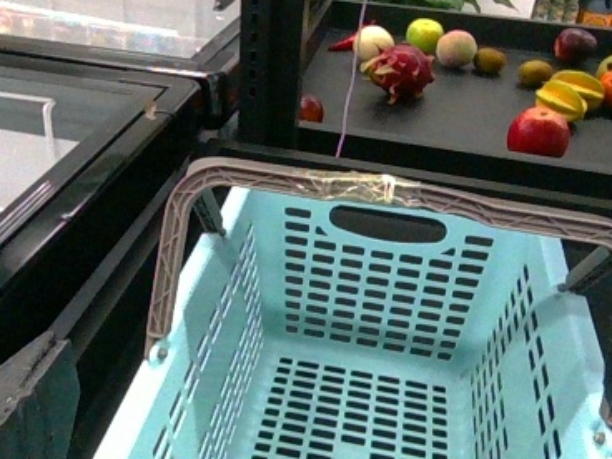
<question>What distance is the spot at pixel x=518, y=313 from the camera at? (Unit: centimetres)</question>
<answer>Approximately 58.4 centimetres.</answer>
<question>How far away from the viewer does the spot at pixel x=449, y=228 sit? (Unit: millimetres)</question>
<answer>Approximately 623 millimetres.</answer>
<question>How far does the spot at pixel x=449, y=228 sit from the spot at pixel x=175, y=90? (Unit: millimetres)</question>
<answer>Approximately 461 millimetres.</answer>
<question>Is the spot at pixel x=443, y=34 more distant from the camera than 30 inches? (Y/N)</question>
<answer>Y.</answer>
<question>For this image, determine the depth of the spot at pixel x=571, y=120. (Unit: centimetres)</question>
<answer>Approximately 126.6 centimetres.</answer>
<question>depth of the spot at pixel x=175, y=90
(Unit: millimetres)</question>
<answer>Approximately 903 millimetres.</answer>
